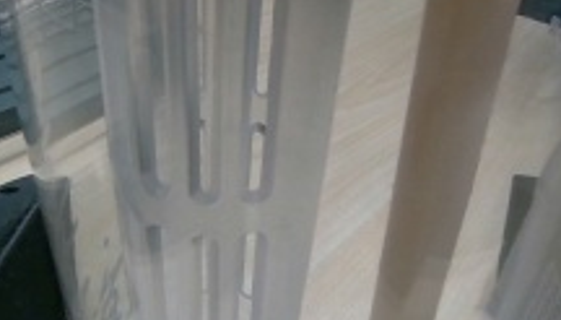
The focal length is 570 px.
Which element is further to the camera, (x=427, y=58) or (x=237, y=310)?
(x=237, y=310)

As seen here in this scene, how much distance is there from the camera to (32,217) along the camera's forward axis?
0.261 feet

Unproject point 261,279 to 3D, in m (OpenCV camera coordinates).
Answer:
(-0.003, 0.016, 0.073)

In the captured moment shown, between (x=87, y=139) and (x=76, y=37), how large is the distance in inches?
0.52

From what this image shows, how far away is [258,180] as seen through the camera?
2.61 inches

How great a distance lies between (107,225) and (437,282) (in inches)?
1.69

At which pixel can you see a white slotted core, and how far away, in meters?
(206,107), 0.064 meters

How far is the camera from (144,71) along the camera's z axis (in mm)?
63

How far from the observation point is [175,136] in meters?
0.07

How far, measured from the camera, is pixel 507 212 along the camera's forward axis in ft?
0.21

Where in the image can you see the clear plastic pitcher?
(214, 170)

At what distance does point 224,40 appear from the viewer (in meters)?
0.06

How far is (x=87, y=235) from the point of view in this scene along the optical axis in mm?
78

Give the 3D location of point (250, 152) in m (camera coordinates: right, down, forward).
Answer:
(-0.004, -0.001, 0.065)

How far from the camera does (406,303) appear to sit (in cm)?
6.9

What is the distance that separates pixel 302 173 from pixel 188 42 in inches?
0.76

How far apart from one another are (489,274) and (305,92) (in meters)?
0.03
